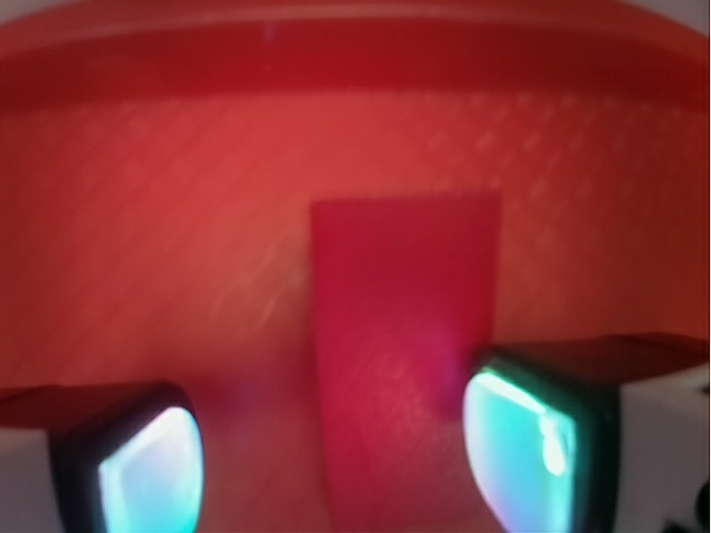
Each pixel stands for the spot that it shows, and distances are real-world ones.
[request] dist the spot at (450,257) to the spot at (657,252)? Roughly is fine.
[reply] Approximately 6 cm
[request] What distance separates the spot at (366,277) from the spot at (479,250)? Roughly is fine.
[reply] Approximately 3 cm
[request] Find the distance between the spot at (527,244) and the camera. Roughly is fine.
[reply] Approximately 8 cm
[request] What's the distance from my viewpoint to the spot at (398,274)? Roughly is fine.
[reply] Approximately 8 cm
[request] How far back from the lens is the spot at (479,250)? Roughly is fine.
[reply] Approximately 8 cm
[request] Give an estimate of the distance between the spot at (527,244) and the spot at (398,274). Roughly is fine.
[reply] Approximately 3 cm
